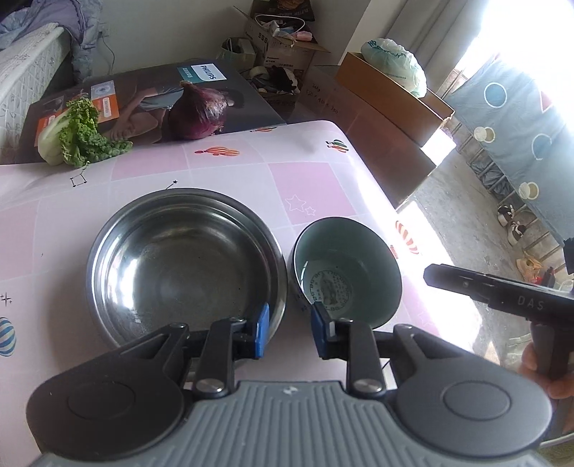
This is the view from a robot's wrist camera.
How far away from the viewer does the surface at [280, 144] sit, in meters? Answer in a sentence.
From the viewpoint of this photo, the surface at [280, 144] is 0.393 metres away.
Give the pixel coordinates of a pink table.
[305, 179]
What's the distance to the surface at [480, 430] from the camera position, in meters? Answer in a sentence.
The distance between the lens and the surface at [480, 430] is 0.036 metres.
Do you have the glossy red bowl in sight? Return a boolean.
False
